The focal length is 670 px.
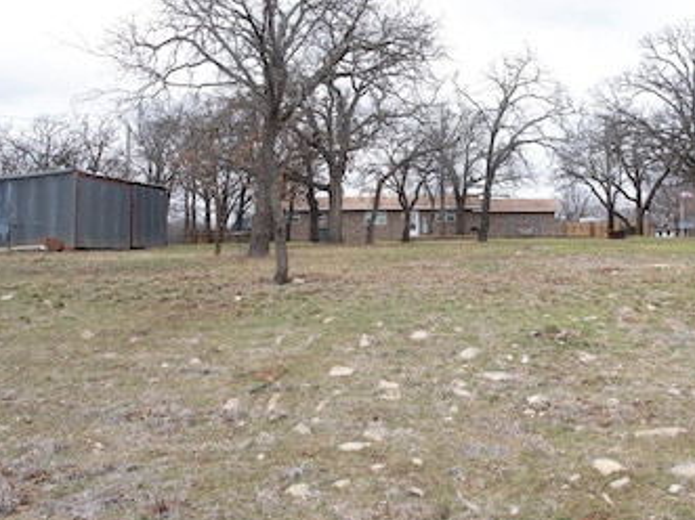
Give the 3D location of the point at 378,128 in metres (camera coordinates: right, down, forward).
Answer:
(1.25, -4.97, 24.96)

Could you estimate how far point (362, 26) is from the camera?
13.2 m

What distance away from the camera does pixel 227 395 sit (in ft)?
18.4

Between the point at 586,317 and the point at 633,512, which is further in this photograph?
the point at 586,317

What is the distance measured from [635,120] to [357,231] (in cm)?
3061

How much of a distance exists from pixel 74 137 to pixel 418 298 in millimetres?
45248

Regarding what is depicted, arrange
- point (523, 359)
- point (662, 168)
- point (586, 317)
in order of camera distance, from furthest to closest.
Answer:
point (662, 168)
point (586, 317)
point (523, 359)

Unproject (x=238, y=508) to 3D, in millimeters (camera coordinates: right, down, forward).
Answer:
(-524, 1249, 3615)

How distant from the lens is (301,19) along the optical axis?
12369 millimetres

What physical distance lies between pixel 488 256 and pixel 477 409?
11.7 m

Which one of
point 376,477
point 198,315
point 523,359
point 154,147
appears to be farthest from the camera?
point 154,147

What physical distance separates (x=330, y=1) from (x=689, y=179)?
32143mm

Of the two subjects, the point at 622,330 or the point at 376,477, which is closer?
the point at 376,477

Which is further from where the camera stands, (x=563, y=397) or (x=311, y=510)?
(x=563, y=397)

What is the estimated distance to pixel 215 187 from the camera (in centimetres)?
2753

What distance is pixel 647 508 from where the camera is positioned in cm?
319

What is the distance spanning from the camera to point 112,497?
12.8ft

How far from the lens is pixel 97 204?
28.3m

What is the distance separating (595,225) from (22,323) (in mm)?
53208

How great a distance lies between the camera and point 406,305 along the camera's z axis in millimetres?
8489

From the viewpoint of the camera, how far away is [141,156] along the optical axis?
48252 millimetres

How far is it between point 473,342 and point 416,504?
10.4 ft

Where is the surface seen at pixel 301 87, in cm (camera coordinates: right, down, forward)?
(-90, -357, 1376)
